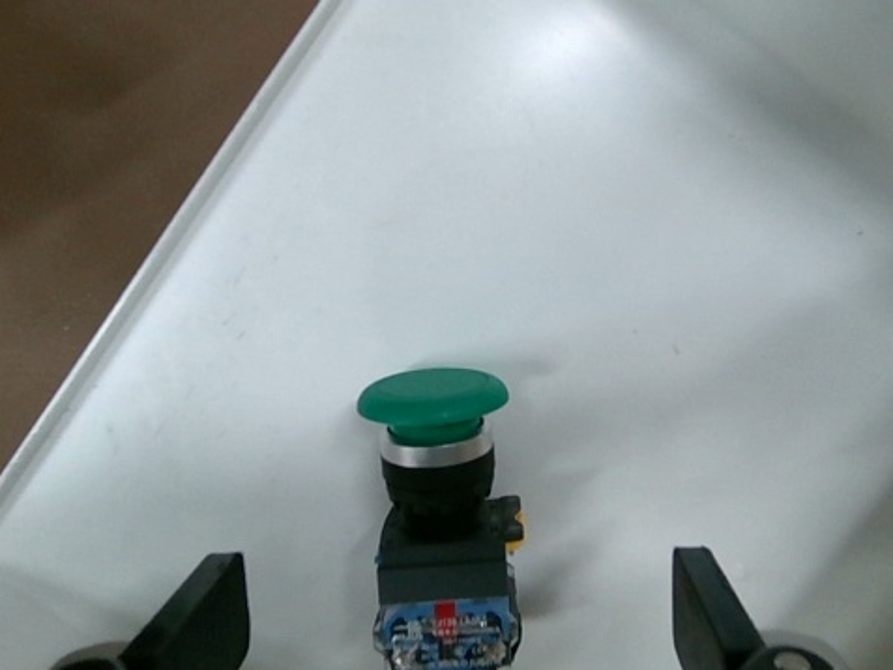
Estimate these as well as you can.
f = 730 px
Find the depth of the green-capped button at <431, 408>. 16.8 cm
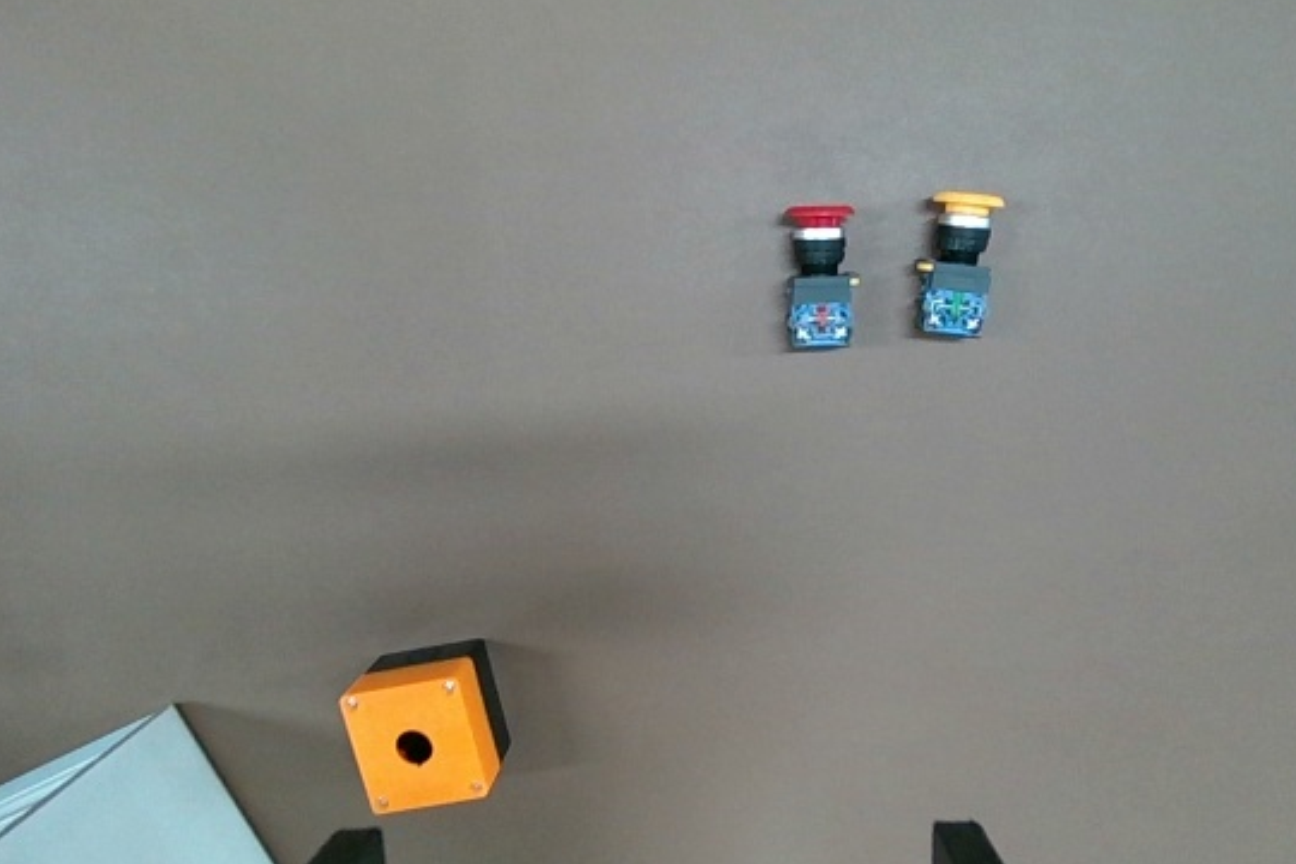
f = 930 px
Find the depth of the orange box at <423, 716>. 53.5 cm
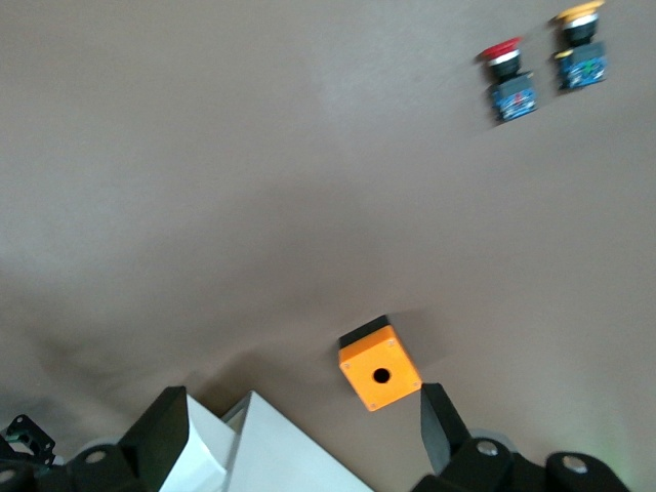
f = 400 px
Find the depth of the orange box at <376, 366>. 46.2 cm
